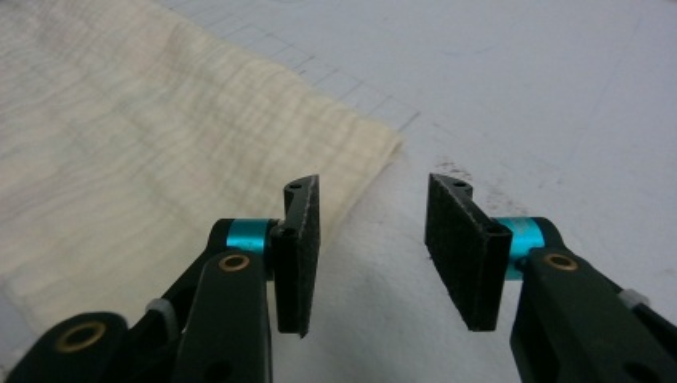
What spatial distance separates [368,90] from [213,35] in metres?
0.105

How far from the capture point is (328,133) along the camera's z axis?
17.1 cm

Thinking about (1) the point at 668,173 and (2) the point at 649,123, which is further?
(2) the point at 649,123

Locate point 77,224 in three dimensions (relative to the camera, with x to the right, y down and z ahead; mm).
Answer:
(-107, 14, 142)

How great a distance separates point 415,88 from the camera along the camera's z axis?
203 millimetres

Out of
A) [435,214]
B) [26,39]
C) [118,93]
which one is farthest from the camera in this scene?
[26,39]

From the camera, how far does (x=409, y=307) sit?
0.415 feet

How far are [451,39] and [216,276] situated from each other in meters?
0.233

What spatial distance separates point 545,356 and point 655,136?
19.1 centimetres

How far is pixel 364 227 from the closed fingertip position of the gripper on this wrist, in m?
0.035

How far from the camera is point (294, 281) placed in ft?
0.234

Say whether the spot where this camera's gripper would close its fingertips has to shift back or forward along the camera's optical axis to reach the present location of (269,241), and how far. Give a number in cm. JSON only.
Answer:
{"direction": "back", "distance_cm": 3.7}

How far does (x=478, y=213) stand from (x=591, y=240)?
0.338ft

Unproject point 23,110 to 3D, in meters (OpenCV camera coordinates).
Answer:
(-0.165, -0.042, 0.181)

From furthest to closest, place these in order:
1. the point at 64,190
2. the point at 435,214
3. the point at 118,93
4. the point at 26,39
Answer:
the point at 26,39 > the point at 118,93 > the point at 64,190 > the point at 435,214

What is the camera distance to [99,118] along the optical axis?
0.179 m

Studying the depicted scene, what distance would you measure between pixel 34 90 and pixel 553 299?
255mm

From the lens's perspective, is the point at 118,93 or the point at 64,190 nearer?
the point at 64,190

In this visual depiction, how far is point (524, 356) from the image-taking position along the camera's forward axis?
69 mm

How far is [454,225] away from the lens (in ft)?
0.281

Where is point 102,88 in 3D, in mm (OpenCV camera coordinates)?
(-132, -58, 194)

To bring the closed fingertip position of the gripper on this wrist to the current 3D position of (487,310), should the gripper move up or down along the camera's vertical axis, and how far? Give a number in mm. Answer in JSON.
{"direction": "down", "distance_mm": 19}

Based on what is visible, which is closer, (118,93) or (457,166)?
(457,166)

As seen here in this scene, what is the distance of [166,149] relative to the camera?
0.168 m

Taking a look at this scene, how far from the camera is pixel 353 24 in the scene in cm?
24.4

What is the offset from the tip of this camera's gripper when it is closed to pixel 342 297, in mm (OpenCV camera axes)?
(-7, 33, 15)

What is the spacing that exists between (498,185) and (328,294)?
0.311 feet
